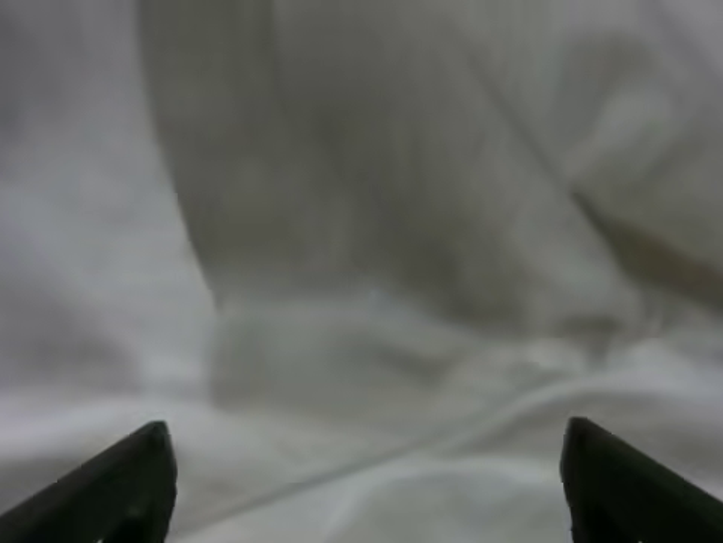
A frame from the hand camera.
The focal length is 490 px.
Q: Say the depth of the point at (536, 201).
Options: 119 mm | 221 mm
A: 119 mm
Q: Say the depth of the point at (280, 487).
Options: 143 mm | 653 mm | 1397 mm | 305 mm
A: 143 mm
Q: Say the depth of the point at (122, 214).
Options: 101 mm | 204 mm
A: 101 mm
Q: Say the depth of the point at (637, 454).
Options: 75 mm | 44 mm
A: 75 mm
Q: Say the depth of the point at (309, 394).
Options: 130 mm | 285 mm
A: 130 mm
